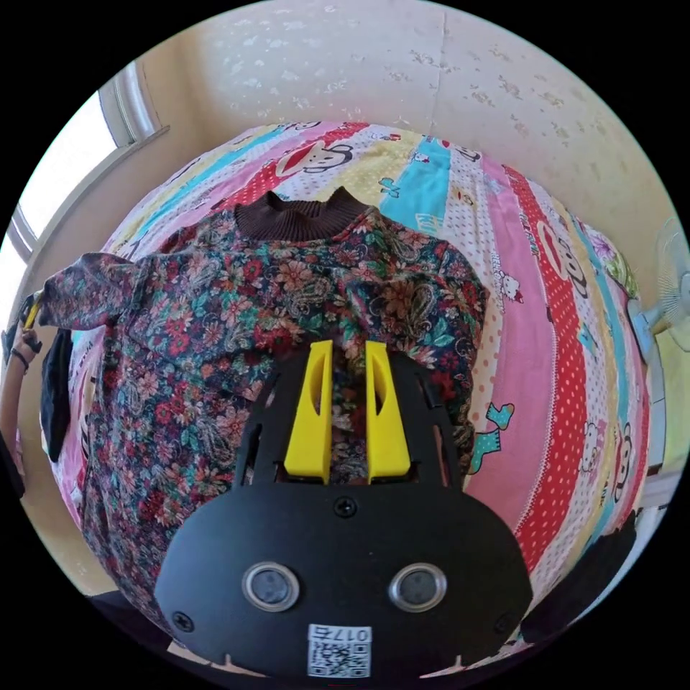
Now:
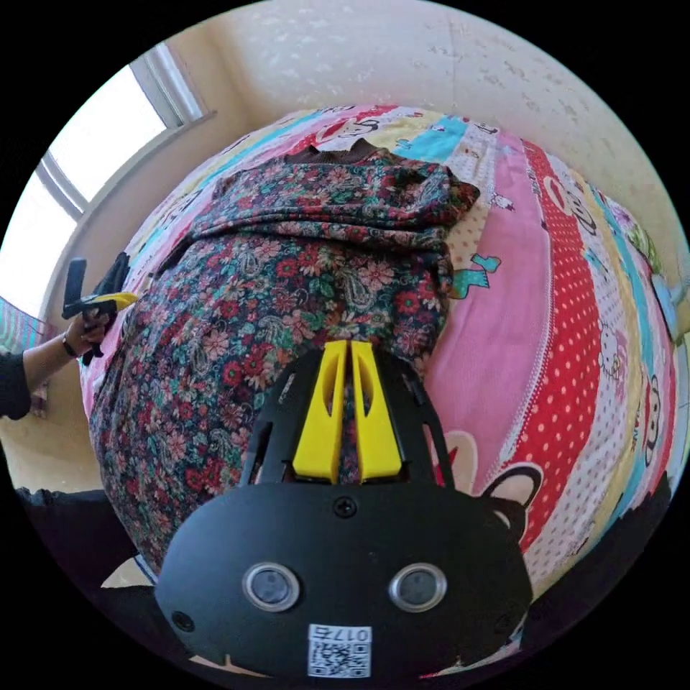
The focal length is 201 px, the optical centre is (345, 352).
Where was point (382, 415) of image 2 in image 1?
moved
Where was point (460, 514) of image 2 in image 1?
on the gripper
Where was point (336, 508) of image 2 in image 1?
on the gripper
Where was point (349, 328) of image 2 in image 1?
hidden
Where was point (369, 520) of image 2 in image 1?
on the gripper
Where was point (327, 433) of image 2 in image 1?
moved
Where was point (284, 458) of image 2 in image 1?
on the gripper
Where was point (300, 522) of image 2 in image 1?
on the gripper
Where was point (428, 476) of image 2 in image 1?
on the gripper
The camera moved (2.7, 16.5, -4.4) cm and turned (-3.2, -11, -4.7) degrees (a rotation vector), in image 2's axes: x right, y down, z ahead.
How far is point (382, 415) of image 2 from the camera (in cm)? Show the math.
In image 1: it moved, so can't triangulate
Estimated depth: about 7.6 cm
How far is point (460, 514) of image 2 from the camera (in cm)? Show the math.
In image 1: it moves with the camera, so can't triangulate
Estimated depth: about 4.0 cm
